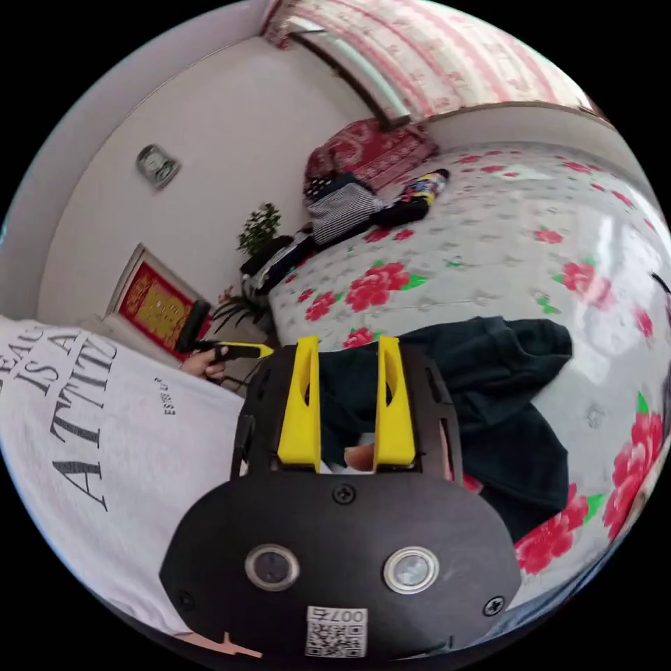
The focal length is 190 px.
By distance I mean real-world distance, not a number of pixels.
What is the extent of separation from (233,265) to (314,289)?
4.043 ft

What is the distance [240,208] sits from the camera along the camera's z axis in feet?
4.30

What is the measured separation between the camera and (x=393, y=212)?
2.030 feet

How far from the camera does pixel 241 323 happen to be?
173.9 centimetres

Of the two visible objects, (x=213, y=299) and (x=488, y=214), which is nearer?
(x=488, y=214)

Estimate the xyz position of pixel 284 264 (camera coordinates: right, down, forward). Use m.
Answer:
(-0.287, -0.432, 1.016)

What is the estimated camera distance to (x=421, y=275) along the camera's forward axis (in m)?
0.42

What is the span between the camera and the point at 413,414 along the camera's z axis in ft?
0.23

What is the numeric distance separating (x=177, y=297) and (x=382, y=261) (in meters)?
1.99

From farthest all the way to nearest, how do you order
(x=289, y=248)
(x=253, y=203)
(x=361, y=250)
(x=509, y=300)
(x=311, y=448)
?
(x=253, y=203), (x=289, y=248), (x=361, y=250), (x=509, y=300), (x=311, y=448)

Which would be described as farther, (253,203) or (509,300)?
(253,203)

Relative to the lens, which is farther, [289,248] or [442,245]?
[289,248]

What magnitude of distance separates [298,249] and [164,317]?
166.9 centimetres

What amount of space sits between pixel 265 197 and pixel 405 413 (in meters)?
1.90

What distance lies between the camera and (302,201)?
1475 mm

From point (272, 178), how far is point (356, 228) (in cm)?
118.9

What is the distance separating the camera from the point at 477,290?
1.002 feet

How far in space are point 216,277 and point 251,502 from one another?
6.178ft

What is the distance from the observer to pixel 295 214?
59.48 inches

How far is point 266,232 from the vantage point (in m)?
1.19

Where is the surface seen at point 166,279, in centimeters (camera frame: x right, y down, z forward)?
(-164.5, -61.2, 141.2)

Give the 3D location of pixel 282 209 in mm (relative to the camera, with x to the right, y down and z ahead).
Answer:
(-466, -1165, 1452)

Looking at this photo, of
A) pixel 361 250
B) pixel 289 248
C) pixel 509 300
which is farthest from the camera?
pixel 289 248
